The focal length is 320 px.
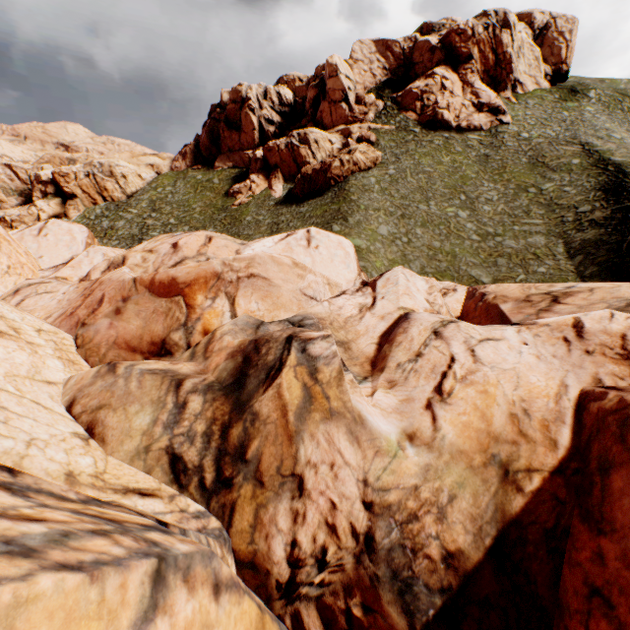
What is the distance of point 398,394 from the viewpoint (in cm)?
743

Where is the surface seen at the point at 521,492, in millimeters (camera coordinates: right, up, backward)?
(3759, -3239, -5742)

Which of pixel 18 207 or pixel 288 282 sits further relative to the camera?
pixel 18 207

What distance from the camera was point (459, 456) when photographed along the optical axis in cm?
624

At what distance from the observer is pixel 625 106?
152 ft

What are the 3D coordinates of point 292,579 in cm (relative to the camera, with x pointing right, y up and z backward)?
(-38, -452, -539)

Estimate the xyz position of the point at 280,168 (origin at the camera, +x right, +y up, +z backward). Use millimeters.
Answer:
(-4899, 20491, -44156)

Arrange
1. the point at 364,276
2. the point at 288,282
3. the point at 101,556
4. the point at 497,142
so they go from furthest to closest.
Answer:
the point at 497,142 > the point at 364,276 > the point at 288,282 > the point at 101,556

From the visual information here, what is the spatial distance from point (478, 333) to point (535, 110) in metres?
54.8

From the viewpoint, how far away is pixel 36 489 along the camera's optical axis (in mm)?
3078

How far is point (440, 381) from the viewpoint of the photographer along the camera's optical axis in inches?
293

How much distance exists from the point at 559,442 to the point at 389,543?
375cm

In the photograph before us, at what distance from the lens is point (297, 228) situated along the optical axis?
3291 centimetres

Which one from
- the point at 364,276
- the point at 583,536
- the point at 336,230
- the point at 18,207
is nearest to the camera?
the point at 583,536

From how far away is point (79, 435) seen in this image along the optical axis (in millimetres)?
6184

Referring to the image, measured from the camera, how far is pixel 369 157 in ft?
125

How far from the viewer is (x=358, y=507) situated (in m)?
5.71

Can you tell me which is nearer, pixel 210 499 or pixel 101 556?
pixel 101 556

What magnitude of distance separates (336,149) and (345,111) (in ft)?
25.7

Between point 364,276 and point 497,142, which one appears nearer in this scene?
point 364,276

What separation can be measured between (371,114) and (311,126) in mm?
9325

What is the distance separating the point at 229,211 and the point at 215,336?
37257 millimetres

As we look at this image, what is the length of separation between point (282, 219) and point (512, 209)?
24.3m
